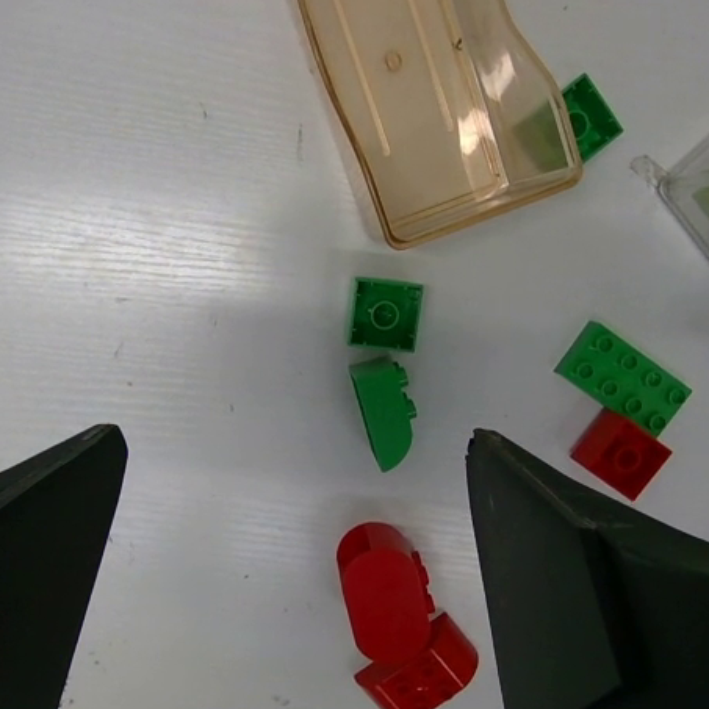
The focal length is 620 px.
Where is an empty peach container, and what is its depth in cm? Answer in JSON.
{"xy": [435, 135], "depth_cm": 28.8}
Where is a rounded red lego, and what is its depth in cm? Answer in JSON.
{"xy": [384, 593], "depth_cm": 29.6}
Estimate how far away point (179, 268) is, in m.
0.295
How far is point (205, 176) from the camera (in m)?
0.288
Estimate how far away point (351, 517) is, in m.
0.322
